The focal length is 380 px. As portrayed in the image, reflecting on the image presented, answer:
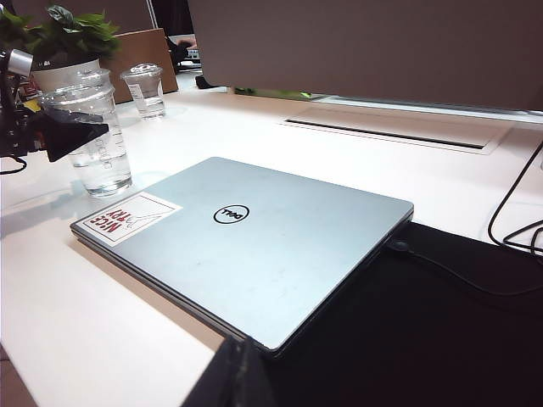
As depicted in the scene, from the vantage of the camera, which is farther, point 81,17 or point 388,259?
point 81,17

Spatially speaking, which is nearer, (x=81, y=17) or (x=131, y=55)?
(x=81, y=17)

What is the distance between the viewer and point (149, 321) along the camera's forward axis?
326mm

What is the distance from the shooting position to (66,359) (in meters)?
0.302

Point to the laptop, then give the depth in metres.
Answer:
[246,246], 0.369 metres

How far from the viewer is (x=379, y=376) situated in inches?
9.74

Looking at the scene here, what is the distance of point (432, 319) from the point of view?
0.933 ft

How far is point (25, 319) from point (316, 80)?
0.691 meters

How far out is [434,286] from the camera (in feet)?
1.030

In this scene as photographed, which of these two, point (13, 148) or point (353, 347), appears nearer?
point (353, 347)

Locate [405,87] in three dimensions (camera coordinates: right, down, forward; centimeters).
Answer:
(23.8, -21.0, 71.0)

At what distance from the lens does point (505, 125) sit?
0.606 metres

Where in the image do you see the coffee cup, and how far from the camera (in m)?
(103,159), 0.528 m

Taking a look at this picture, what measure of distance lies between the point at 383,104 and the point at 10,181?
0.706m

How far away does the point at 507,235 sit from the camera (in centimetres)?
36.8

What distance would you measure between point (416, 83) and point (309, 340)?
567mm

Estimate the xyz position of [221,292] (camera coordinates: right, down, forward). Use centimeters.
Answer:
(-4.5, 7.4, 31.5)

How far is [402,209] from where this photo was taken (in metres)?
0.391

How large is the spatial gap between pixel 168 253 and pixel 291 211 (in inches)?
5.24
